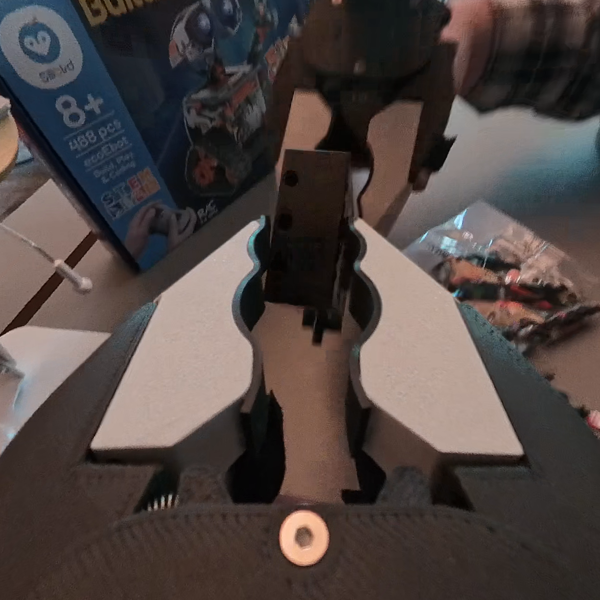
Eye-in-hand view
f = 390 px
Checking: how far is the spot at pixel (515, 297) from the blue kit box at pixel (122, 110), in inches? Roughly is fine. Return JSON.
Answer: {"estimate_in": 12}
So which is further, the blue kit box at pixel (122, 110) or the spot at pixel (117, 401)? Return JSON.
Answer: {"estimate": "blue kit box at pixel (122, 110)"}
Is it the spot at pixel (173, 40) or the spot at pixel (363, 313) that's closer to the camera? Return JSON.
Answer: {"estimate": "spot at pixel (363, 313)"}
Quick one: depth of the spot at pixel (389, 434), in inches? Roughly is fine. Return JSON.
Answer: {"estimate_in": 3}
Compute the depth difference, the spot at pixel (515, 297) minus the spot at pixel (279, 291). I need it in inches. Roughly is fine. Return JSON.
Answer: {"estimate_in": 5}
How far is the spot at pixel (508, 349) from where the picture was taken, in inches? Roughly is fine. Return JSON.
Answer: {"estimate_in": 3}
The spot at pixel (279, 291) and the spot at pixel (508, 349): distance, in inches? Roughly is fine. Return JSON.
Answer: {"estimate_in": 3}
